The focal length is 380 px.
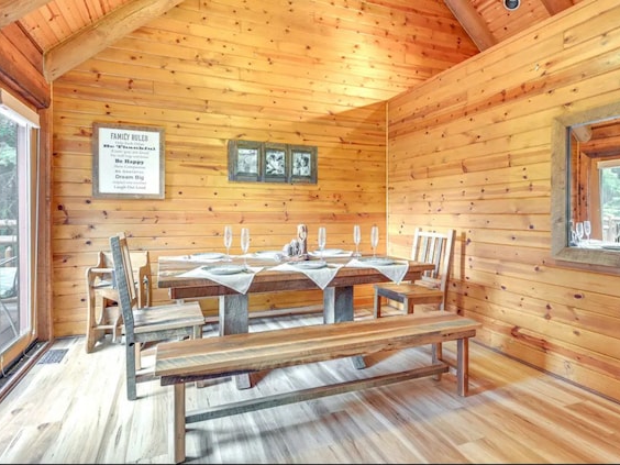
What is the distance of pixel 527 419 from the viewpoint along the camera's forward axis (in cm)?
200

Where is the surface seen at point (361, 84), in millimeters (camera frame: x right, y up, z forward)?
(568, 1654, 4267)

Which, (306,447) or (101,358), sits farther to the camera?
(101,358)

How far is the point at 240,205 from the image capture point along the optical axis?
12.5ft

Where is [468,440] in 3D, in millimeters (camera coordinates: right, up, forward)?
(751, -984, 1816)

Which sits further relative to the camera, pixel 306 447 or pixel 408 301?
pixel 408 301

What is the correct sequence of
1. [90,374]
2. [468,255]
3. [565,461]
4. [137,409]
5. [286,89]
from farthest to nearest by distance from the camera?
1. [286,89]
2. [468,255]
3. [90,374]
4. [137,409]
5. [565,461]

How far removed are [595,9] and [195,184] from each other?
3225 millimetres

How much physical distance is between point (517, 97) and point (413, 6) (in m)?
2.32

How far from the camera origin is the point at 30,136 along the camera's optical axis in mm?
2950

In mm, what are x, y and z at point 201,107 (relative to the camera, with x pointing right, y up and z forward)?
(-1036, 1198, 3657)

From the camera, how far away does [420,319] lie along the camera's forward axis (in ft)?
7.65

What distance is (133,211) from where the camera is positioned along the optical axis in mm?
3450

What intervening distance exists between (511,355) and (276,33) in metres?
3.64

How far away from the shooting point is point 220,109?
12.2ft

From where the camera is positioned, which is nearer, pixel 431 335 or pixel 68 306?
pixel 431 335

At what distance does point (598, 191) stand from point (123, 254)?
115 inches

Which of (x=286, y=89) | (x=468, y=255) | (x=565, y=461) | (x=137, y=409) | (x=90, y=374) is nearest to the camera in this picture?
(x=565, y=461)

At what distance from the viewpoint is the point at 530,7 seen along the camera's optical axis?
3.96 metres

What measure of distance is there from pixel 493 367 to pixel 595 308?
2.46 ft

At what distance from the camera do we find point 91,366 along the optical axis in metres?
2.69

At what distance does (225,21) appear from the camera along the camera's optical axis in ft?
12.2

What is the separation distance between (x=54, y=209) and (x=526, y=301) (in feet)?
12.5
